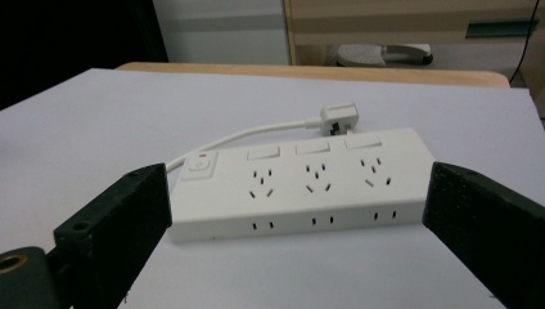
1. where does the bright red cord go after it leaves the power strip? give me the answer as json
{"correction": "the cord is white, not red", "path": "it leaves the left end and curves behind the power strip to a plug"}
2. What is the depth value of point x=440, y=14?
118.6cm
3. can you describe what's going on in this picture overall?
a white power strip with rows of outlets is sitting on a pale tabletop, with its cord curling around behind it to a plug. two dark gripper jaws come in from the left and right edges of the view. past the table's wooden edge there are some cabinet-like surfaces and a pale and dark object that's hard to make out.
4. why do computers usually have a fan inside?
the fan moves air through to carry heat away from parts like the processor so they don't overheat.
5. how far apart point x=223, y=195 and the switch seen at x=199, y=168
4.3cm
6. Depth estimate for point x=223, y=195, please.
21.9cm
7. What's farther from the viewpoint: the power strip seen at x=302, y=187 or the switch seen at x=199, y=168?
The switch
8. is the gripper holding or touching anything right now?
it doesn't look like it's holding anything, the jaws are just open on either side of the power strip.
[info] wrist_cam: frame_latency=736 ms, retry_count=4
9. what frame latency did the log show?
the log showed a frame latency of 736 ms.
